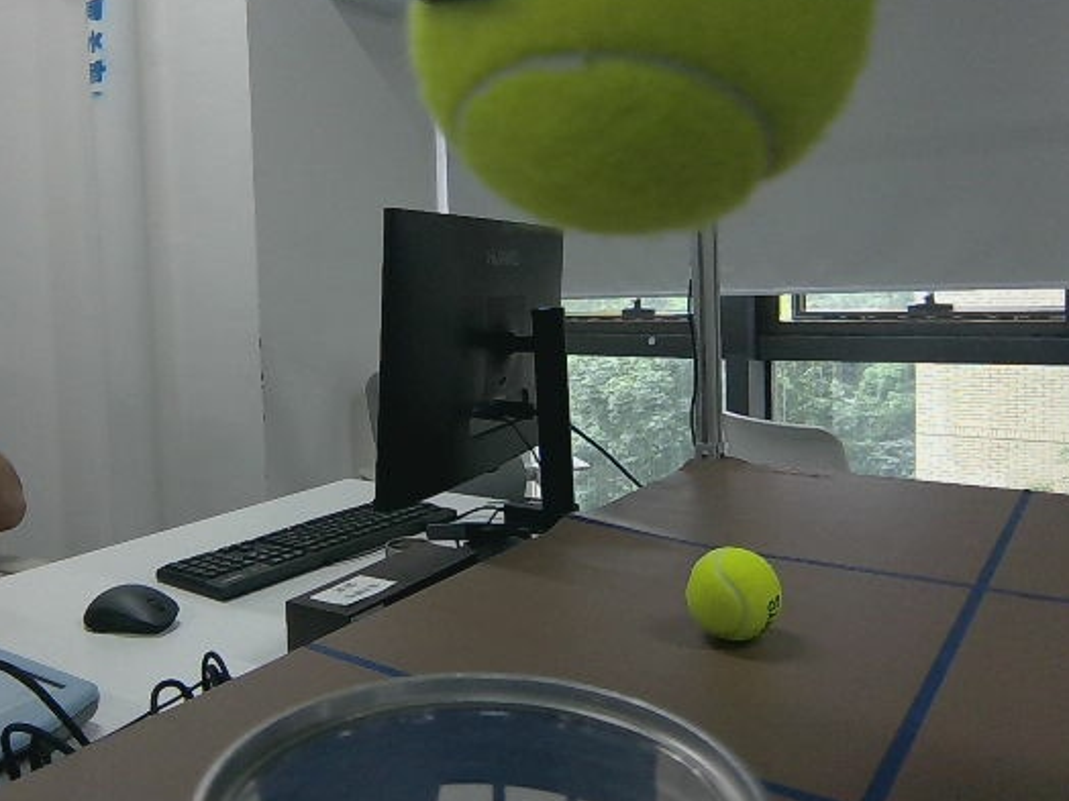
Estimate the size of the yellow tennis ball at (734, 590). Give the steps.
Real span ≈ 6.6 cm
Opposite edges: (701, 625), (764, 561)
Apparent span = √((764 − 701)² + (625 − 561)²) = 90 px
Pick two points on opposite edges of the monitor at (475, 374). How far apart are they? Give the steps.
Real span ≈ 31.2 cm
Opposite edges: (475, 219), (475, 477)
Apparent span = 477 − 219 = 258 px
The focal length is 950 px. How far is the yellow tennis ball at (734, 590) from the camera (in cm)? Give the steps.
Depth = focal length × real span / apparent span = 950 × 6.6 / 90 = 69.7 cm
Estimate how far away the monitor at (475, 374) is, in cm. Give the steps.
Depth = focal length × real span / apparent span = 950 × 31.2 / 258 = 114.9 cm
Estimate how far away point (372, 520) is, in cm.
140.2
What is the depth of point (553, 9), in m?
0.104
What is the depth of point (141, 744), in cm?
56.7
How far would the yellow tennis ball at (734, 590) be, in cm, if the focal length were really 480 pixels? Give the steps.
Depth = focal length × real span / apparent span = 480 × 6.6 / 90 = 35.2 cm
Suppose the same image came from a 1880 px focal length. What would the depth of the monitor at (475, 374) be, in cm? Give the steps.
Depth = focal length × real span / apparent span = 1880 × 31.2 / 258 = 227.3 cm
